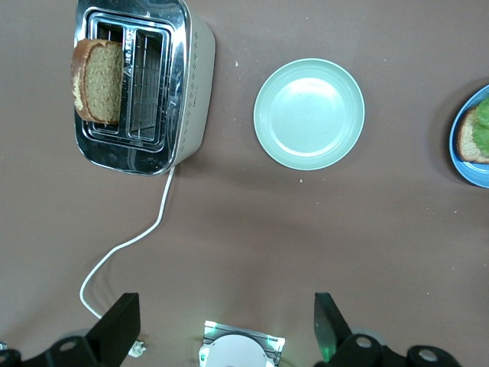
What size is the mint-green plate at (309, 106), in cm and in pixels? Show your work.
Real span ≈ 19.8 cm
Edge pixels: (309, 59), (309, 170)
Span in pixels = 170 − 59 = 111 px
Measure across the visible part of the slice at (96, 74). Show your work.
Real span ≈ 9.9 cm
Edge pixels: (94, 121), (98, 39)
Span in pixels = √((98 − 94)² + (121 − 39)²) = 82 px
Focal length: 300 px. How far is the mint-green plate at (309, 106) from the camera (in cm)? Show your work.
Distance = focal length × real span ÷ span in pixels = 300 × 19.8 ÷ 111 = 53.5 cm
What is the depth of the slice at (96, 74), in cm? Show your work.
Distance = focal length × real span ÷ span in pixels = 300 × 9.9 ÷ 82 = 36.2 cm
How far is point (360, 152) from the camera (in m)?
0.569
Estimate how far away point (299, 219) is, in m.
0.620
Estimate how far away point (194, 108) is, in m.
0.456
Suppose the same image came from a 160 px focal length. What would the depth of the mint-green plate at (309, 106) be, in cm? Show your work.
Distance = focal length × real span ÷ span in pixels = 160 × 19.8 ÷ 111 = 28.5 cm
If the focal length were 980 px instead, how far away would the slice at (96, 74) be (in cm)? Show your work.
Distance = focal length × real span ÷ span in pixels = 980 × 9.9 ÷ 82 = 118.3 cm
